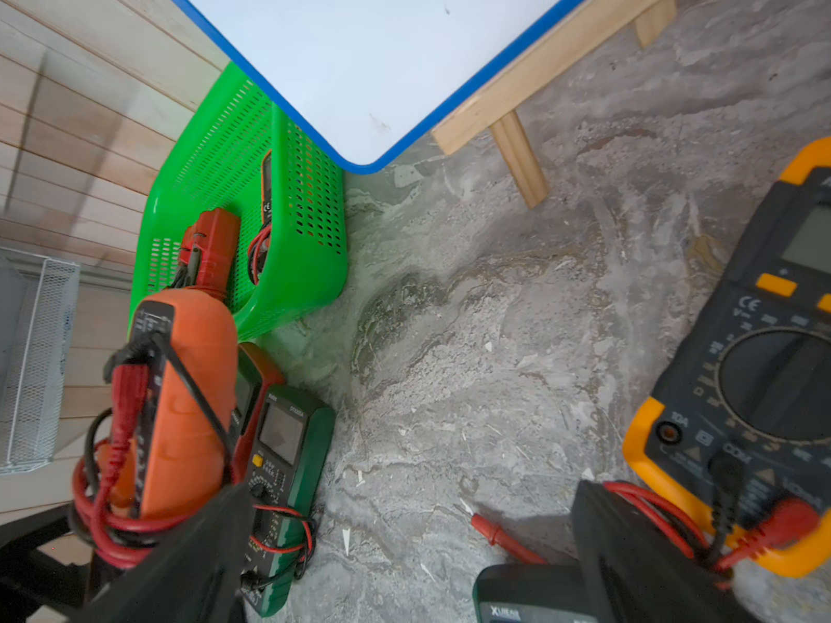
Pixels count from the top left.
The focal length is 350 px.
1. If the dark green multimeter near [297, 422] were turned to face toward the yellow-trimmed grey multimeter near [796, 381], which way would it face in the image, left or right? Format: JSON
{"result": "right"}
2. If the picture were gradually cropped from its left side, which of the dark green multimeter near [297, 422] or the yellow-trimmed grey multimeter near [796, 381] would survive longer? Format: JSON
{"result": "the yellow-trimmed grey multimeter"}
